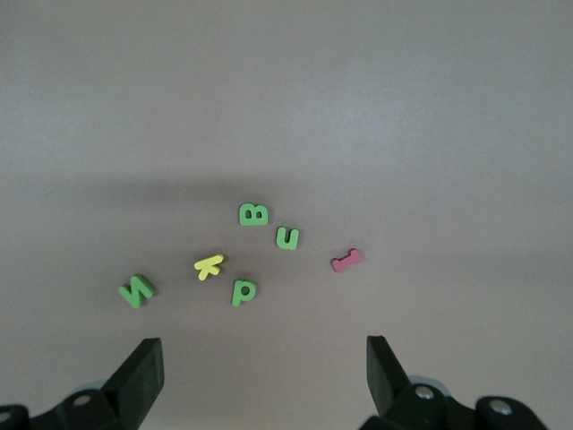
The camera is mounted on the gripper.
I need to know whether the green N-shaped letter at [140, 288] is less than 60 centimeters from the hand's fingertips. yes
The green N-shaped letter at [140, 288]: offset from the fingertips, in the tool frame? left by 15.9 centimeters, down by 5.1 centimeters, forward by 23.3 centimeters
